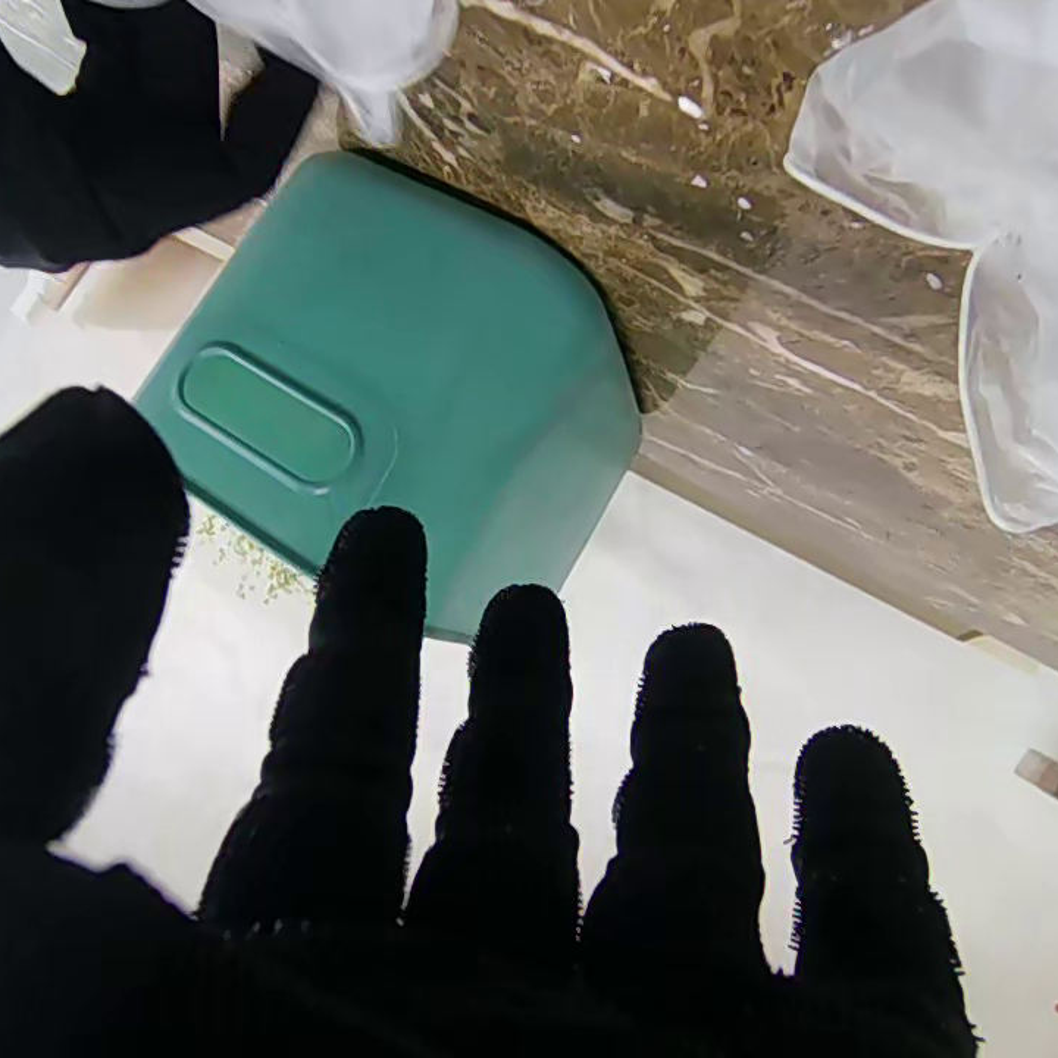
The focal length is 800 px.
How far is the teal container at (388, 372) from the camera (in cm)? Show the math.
True size: about 14.3 cm
Edges: (296, 566), (525, 231)
Size in pixels = sqrt((525 - 296)^2 + (566 - 231)^2) = 406 px
Distance from the camera = focal length * true size / size in pixels = 800 * 14.3 / 406 = 28.2 cm
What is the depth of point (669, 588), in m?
0.614
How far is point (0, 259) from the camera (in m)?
0.198
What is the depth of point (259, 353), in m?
0.294
